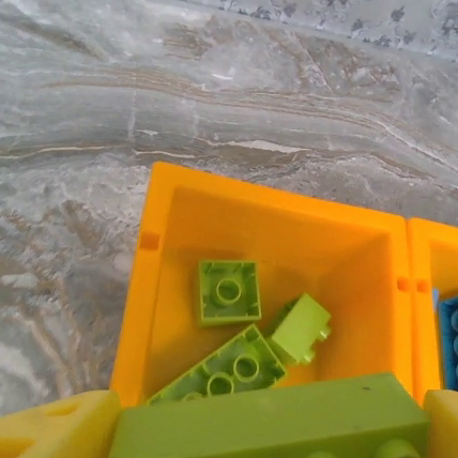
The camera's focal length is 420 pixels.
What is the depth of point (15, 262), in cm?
21.3
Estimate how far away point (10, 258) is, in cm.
21.2
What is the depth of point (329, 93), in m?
0.318
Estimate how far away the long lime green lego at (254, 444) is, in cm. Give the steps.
Physical size ≈ 6.2 cm
Endpoints: (112, 444), (426, 444)
Size in pixels = 426 − 112 = 314 px
Distance from the camera = focal length × physical size ÷ size in pixels = 420 × 6.2 ÷ 314 = 8.3 cm
